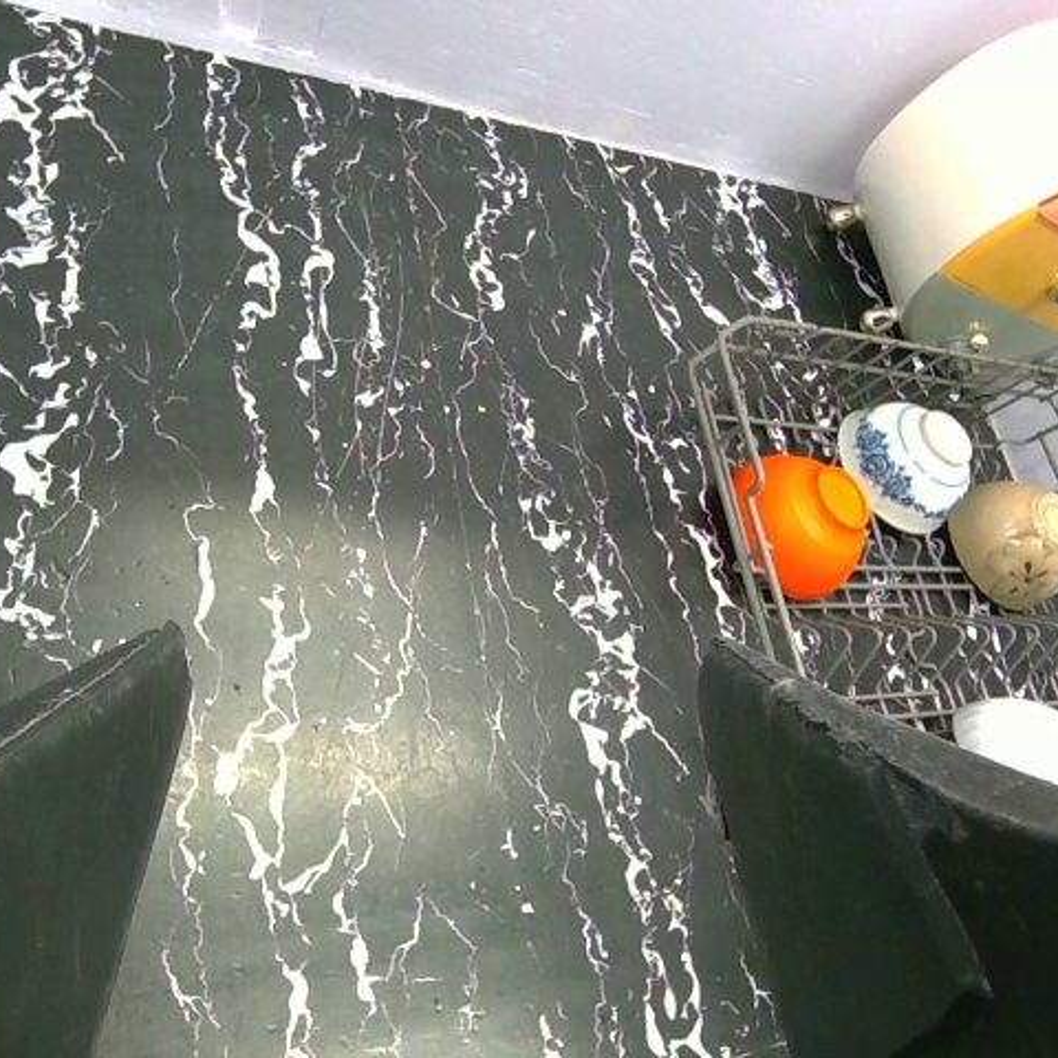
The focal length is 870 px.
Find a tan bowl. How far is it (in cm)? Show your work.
Location: (1017, 530)
Edge pixels: (976, 585), (1056, 492)
Size in the image = √((1056 − 976)² + (585 − 492)²) = 123 px
Physical size ≈ 9.8 cm
Depth = focal length × physical size / size in the image = 870 × 9.8 / 123 = 69.3 cm
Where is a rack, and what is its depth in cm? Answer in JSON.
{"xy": [909, 640], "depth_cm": 66.5}
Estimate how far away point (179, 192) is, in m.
0.564
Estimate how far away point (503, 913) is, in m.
0.461
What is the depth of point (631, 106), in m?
0.742
